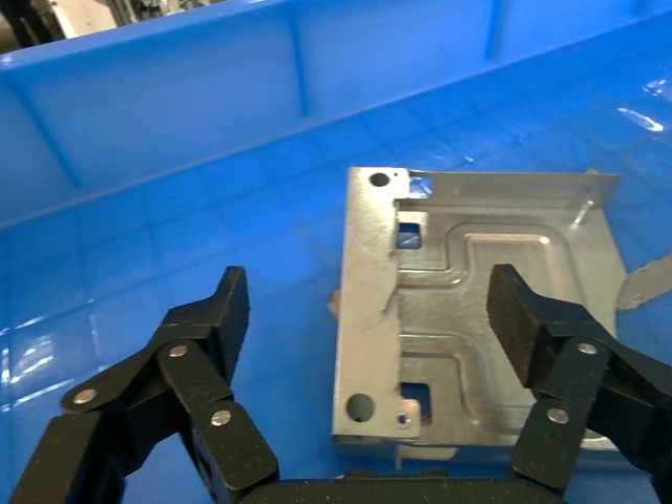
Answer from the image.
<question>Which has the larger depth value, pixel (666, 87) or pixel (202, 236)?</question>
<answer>pixel (666, 87)</answer>
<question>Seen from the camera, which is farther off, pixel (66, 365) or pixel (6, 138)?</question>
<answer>pixel (6, 138)</answer>
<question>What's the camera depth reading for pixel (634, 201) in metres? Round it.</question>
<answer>0.29 m</answer>
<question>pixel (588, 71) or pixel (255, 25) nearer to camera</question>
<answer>pixel (255, 25)</answer>
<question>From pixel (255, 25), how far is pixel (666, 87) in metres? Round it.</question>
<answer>0.33 m</answer>
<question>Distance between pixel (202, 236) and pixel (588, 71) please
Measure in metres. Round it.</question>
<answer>0.35 m</answer>
